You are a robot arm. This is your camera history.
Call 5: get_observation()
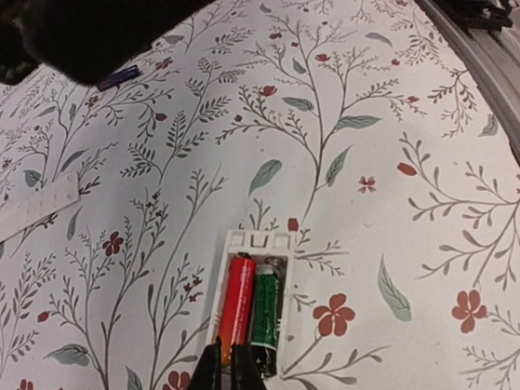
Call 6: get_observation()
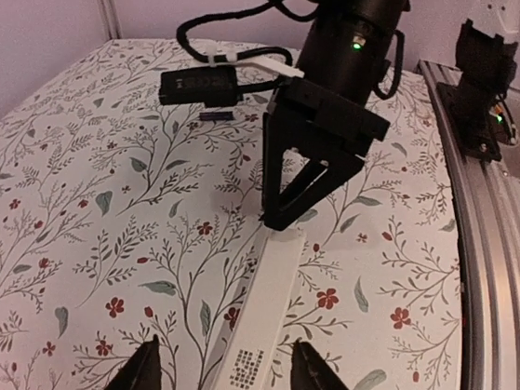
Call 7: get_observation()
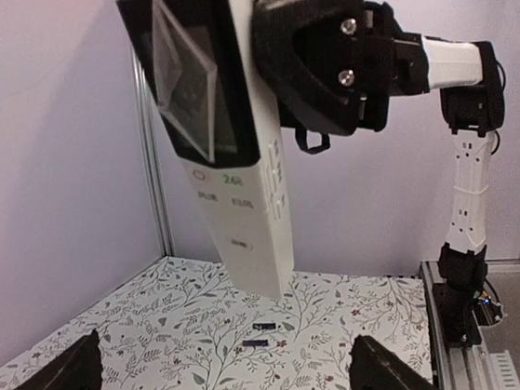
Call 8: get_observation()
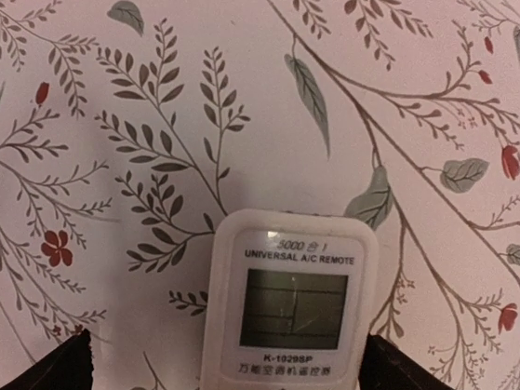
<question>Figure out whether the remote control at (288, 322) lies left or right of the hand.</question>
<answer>Right.</answer>
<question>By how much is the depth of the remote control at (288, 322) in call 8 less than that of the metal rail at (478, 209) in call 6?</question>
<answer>19.0 centimetres.</answer>
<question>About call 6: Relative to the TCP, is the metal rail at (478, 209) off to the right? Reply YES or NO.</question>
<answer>YES.</answer>
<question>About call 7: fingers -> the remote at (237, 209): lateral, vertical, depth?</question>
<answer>Right: 0.4 centimetres; up: 3.7 centimetres; forward: 3.3 centimetres.</answer>
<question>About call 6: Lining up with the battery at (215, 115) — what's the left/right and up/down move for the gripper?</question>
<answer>Left: 1.4 centimetres; up: 0.9 centimetres.</answer>
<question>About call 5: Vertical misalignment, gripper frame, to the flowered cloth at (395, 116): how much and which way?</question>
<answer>Up: 5.7 centimetres.</answer>
